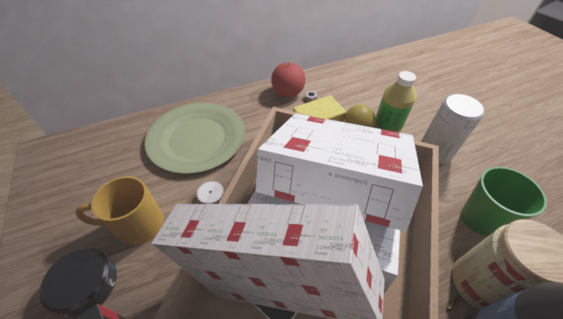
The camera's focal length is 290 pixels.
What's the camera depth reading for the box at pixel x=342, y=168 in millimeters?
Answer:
337 millimeters
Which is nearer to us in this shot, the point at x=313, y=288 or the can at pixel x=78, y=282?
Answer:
the point at x=313, y=288
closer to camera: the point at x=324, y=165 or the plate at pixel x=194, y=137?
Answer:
the point at x=324, y=165
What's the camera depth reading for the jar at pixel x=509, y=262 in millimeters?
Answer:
322 millimeters
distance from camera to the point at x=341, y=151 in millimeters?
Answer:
379 millimeters
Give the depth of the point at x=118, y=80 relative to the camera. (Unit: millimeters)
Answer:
718 millimeters
